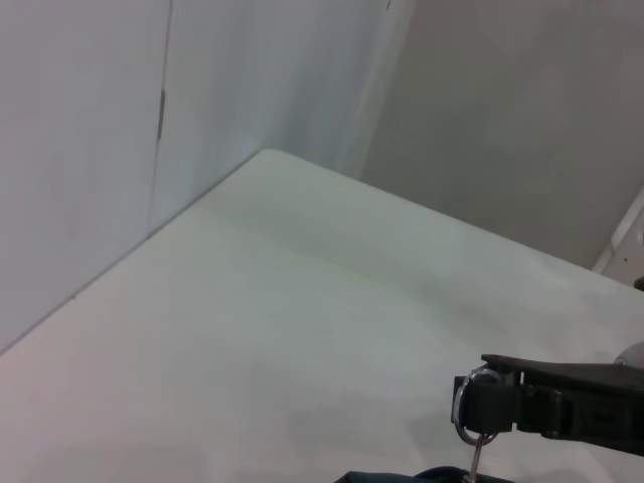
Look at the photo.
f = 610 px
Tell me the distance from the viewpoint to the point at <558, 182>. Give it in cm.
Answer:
134.6 centimetres
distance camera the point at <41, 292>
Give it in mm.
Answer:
437 millimetres
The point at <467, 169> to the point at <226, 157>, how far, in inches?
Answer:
33.3 inches
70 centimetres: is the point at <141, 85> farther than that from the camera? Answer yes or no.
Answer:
no
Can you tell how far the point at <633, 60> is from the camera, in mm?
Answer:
1188 millimetres
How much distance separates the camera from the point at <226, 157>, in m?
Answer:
0.659 metres
